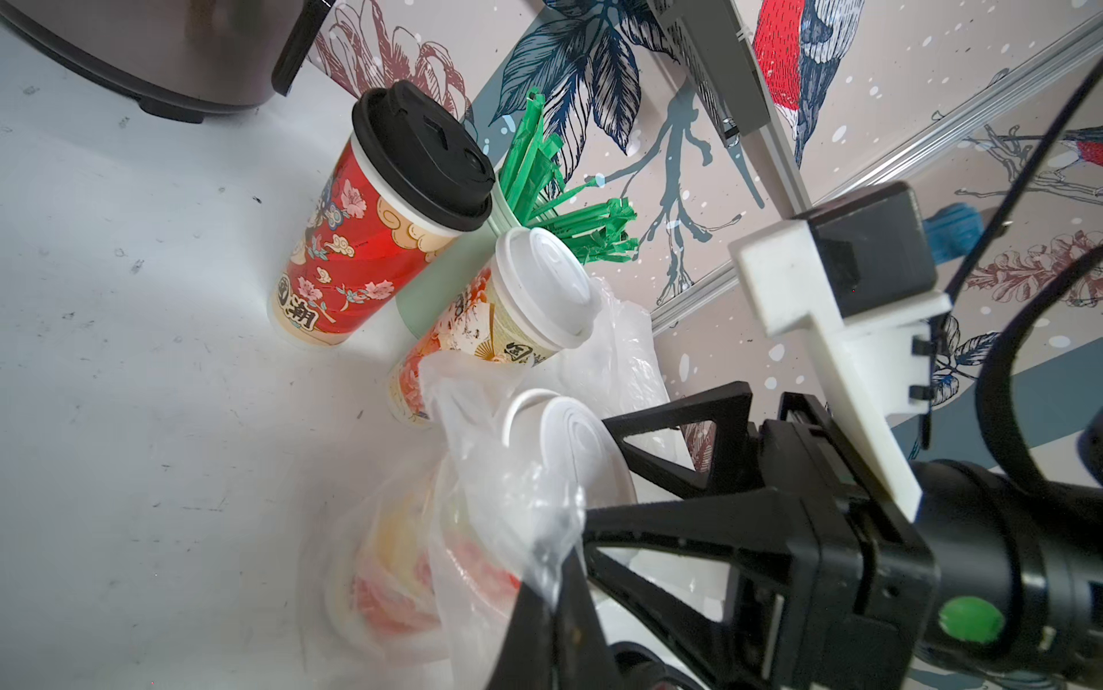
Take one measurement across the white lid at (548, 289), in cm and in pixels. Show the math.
Physical size ~ 8.3 cm
Edges: (498, 238), (591, 332)
Size in pixels = sqrt((591 - 498)**2 + (332 - 238)**2) = 132 px
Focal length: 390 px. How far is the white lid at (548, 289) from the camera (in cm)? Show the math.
Distance from the camera = focal length * physical size / size in pixels = 390 * 8.3 / 132 = 24.5 cm
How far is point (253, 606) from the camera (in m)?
0.205
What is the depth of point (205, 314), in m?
0.254
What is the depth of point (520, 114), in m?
0.612
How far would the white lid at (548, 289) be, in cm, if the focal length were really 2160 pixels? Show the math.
Distance from the camera = focal length * physical size / size in pixels = 2160 * 8.3 / 132 = 135.8 cm
